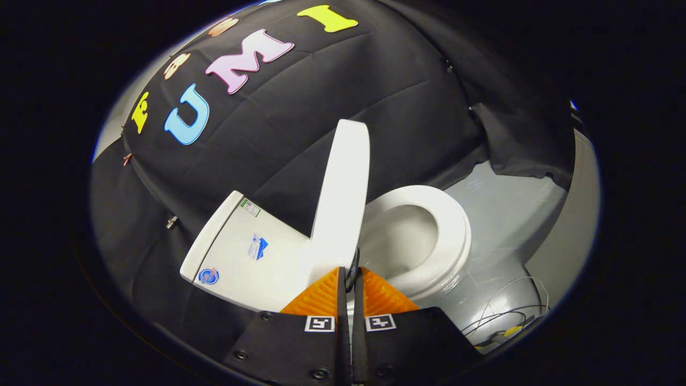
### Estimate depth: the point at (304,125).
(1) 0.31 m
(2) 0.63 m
(2) 0.63 m

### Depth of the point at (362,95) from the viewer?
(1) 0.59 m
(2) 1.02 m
(1) 0.59 m

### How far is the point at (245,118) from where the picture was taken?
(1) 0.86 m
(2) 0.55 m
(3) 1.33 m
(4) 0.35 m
(2) 0.55 m

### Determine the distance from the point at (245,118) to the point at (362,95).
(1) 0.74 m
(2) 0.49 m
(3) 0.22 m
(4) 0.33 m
(2) 0.49 m

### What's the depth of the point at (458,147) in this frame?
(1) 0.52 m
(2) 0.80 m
(2) 0.80 m

